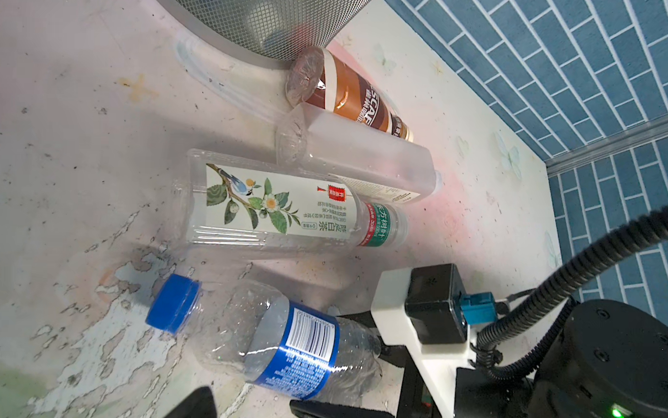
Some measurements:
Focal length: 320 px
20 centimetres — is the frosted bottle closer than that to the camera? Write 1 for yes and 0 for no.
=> 0
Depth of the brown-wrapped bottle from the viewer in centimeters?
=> In this image, the depth of the brown-wrapped bottle is roughly 30.7 centimetres.
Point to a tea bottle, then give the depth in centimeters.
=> (272, 206), 22.6 centimetres
